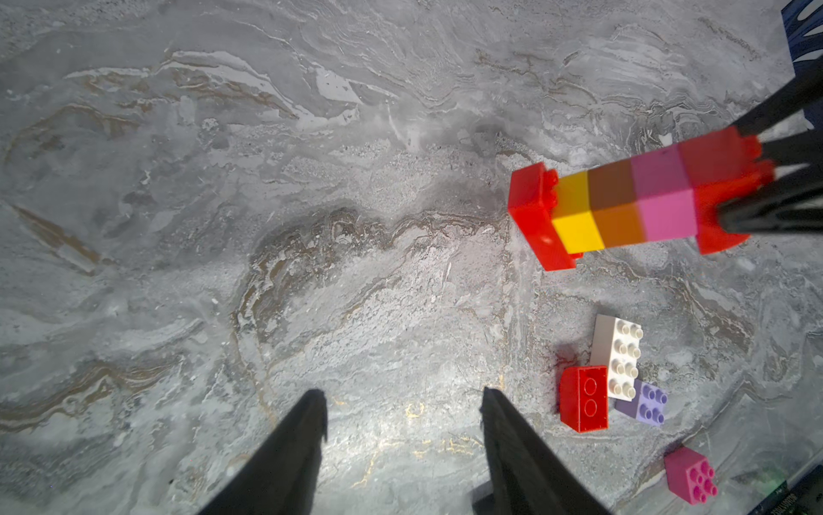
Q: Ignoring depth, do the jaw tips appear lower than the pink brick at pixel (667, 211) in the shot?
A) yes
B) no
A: A
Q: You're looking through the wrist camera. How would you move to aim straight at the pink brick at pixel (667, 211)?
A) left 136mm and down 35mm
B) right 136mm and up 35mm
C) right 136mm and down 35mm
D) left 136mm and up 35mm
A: B
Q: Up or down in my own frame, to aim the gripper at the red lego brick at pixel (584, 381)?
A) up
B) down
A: B
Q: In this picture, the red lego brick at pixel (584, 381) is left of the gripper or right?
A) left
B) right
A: B
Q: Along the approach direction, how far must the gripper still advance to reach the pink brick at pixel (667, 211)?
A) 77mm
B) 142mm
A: A
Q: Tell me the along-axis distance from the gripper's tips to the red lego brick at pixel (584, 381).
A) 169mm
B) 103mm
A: B
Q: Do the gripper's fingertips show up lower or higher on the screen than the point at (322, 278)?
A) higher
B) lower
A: B
